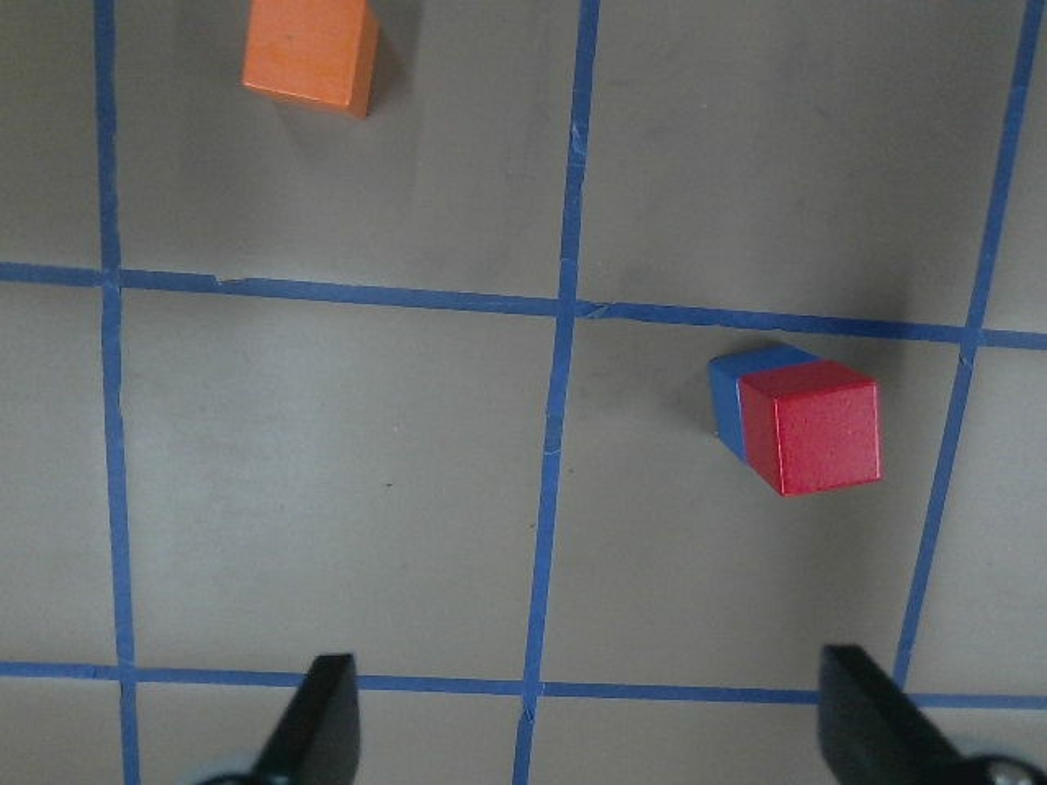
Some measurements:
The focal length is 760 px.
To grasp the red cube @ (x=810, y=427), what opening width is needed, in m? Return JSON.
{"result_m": 0.062}

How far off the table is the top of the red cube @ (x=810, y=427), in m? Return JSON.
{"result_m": 0.097}

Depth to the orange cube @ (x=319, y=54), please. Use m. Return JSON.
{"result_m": 0.338}

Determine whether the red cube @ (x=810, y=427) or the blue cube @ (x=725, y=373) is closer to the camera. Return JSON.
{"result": "red cube"}

